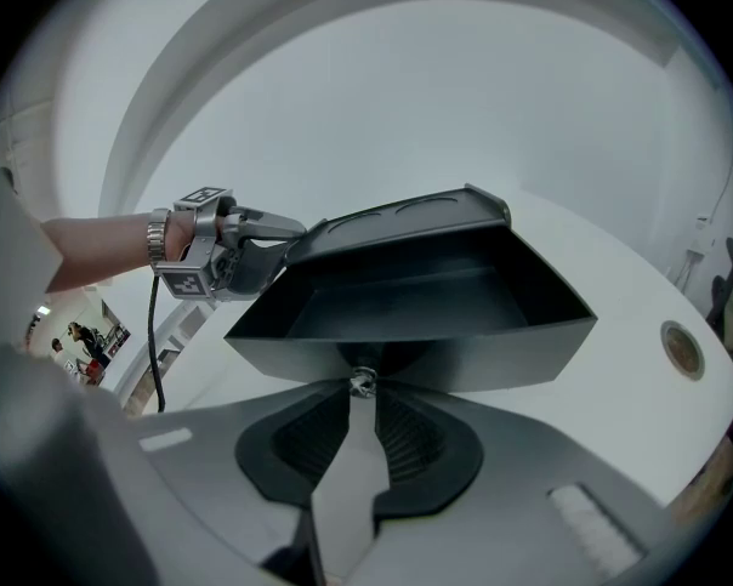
* **the open drawer located at [421, 330] range from camera:** 150 millimeters
* **farther item, the spot at pixel [317, 126] vs the spot at pixel [351, 227]:** the spot at pixel [317, 126]
* **front-most of the spot at pixel [402, 165], the spot at pixel [220, 283]:** the spot at pixel [220, 283]
